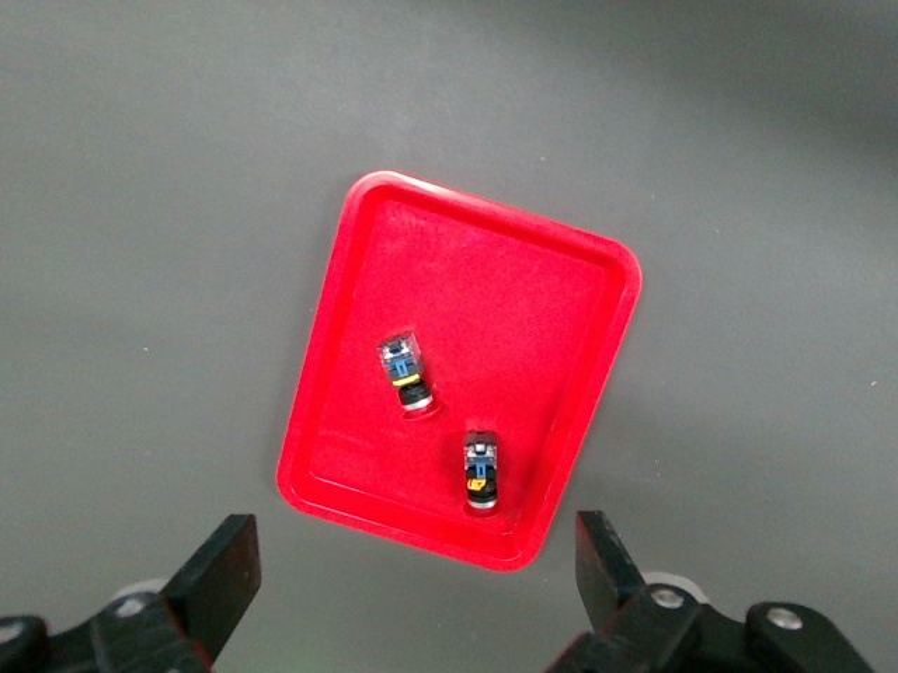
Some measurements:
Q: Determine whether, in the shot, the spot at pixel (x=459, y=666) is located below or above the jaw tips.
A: below
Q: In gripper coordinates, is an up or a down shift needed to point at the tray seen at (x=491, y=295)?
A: up
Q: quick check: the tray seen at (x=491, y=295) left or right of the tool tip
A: right
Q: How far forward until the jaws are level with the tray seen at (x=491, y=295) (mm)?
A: approximately 345 mm
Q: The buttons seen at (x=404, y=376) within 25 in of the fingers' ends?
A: yes
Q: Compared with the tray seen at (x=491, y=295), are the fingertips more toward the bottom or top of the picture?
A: bottom
